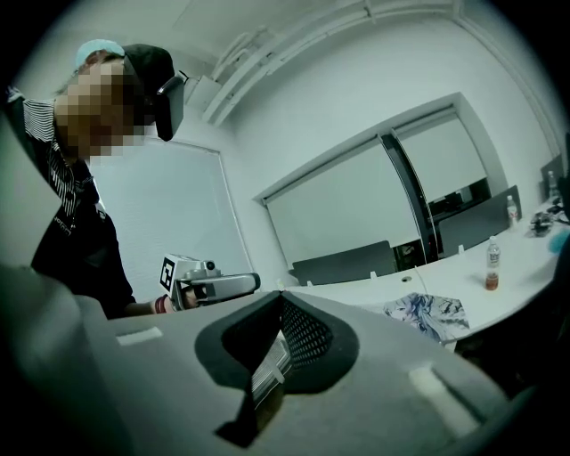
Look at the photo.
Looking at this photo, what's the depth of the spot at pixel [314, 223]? Around 122.1 cm
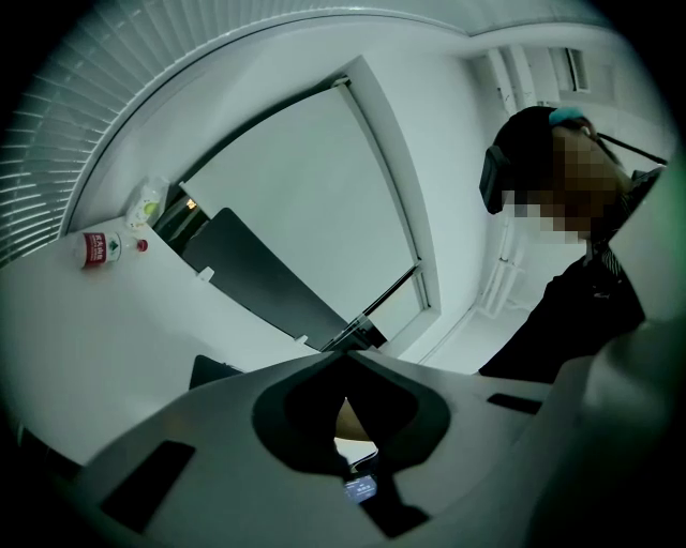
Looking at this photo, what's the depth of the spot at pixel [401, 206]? Around 93.6 cm
